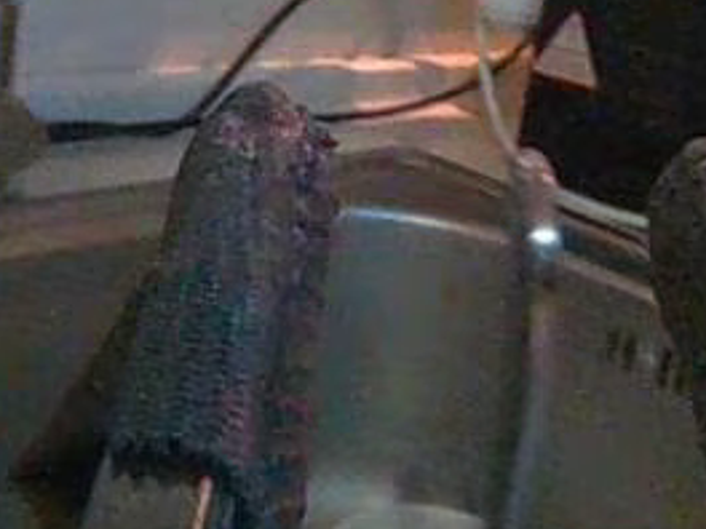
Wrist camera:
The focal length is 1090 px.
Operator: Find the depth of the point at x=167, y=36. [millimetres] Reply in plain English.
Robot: 583 mm from the camera.
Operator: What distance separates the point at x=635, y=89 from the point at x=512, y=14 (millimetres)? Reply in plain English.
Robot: That's roughly 90 mm.
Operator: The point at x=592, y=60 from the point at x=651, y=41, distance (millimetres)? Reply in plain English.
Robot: Roughly 38 mm in a straight line.
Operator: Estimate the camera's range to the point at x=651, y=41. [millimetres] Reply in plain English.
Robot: 552 mm from the camera.
